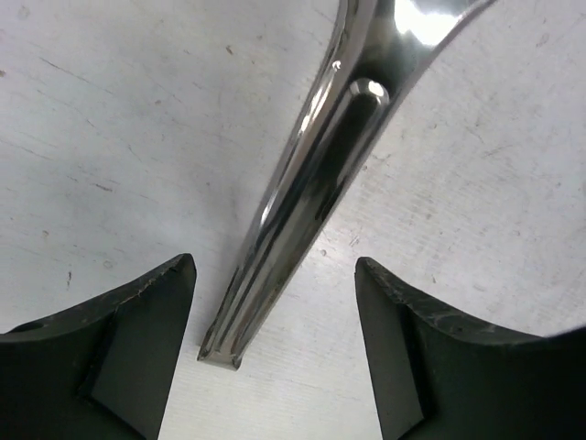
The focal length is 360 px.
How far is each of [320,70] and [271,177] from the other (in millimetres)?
61

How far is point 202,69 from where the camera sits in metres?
0.174

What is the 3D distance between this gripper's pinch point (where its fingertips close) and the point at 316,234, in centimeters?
6.9

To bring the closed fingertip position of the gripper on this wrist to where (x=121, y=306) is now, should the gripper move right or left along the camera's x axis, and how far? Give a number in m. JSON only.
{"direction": "left", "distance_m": 0.036}

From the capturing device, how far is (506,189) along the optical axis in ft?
0.737

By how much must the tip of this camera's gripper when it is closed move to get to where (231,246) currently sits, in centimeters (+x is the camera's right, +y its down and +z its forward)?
(-2.7, -0.4, 6.0)

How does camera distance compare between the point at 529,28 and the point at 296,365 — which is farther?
the point at 296,365

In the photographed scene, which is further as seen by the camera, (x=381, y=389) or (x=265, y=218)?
(x=265, y=218)

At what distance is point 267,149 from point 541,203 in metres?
0.183

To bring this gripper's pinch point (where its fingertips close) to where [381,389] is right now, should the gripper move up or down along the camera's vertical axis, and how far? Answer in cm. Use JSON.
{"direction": "down", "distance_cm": 3.5}

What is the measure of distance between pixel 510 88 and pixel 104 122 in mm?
220

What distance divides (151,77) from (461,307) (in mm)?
243

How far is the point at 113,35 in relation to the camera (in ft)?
0.537

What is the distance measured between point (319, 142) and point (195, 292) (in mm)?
114

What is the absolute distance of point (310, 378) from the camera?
253mm

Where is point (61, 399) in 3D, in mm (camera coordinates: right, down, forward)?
(-42, 33, 66)

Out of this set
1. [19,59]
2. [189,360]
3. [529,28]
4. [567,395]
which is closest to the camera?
[567,395]

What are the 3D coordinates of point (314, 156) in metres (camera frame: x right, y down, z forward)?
(0.016, -0.037, 0.198)

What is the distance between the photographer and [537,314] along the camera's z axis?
26.6 centimetres

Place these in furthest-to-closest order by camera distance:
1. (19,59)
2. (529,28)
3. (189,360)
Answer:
(189,360) → (529,28) → (19,59)

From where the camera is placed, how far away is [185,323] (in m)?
0.138

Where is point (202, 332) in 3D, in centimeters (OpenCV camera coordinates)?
(-5.3, 6.9, 22.7)

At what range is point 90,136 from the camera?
17.7 centimetres

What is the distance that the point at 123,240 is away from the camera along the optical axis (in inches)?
7.80

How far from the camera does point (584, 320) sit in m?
0.276

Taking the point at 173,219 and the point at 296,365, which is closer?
the point at 173,219

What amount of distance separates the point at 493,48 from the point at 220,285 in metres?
0.203
